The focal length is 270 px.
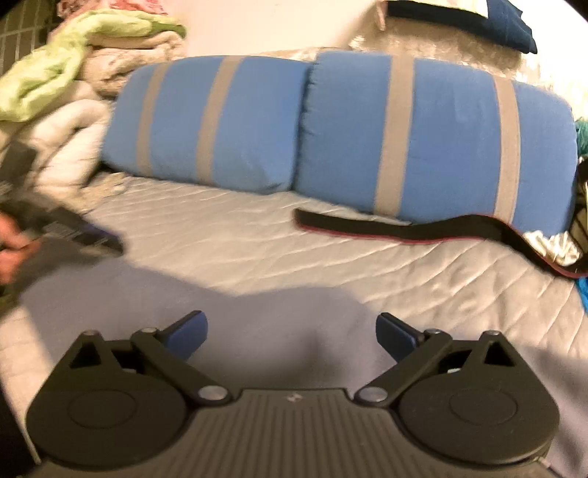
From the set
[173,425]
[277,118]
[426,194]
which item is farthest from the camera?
[277,118]

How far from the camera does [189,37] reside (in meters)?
0.82

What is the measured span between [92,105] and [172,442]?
87.8cm

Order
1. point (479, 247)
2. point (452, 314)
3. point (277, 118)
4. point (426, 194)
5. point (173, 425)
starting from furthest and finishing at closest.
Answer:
1. point (277, 118)
2. point (426, 194)
3. point (479, 247)
4. point (452, 314)
5. point (173, 425)

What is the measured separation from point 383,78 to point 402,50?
0.17 meters

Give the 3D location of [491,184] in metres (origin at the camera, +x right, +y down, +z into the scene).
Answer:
(0.345, -0.112, 0.373)

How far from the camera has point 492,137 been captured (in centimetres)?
35.4

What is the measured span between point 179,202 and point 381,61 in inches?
20.02

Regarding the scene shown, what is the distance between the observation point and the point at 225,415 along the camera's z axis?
0.05 metres

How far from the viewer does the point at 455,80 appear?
0.36 metres

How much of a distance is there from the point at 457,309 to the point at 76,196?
2.718ft

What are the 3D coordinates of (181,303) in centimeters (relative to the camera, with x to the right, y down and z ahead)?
(-10.8, 5.3, 24.9)

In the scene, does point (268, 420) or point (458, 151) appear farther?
point (458, 151)

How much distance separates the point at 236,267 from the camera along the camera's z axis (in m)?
0.35

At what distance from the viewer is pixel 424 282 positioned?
33.1cm

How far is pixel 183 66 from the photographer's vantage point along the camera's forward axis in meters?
0.54

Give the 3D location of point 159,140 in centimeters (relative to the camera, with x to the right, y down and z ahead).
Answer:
(-33.1, -27.1, 58.7)

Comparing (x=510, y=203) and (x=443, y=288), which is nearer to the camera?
(x=443, y=288)

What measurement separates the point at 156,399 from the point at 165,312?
21.0 cm

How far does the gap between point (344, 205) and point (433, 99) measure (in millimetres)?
269

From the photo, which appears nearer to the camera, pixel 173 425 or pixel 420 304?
pixel 173 425

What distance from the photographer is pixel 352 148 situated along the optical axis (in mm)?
463

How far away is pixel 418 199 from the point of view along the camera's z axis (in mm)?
437
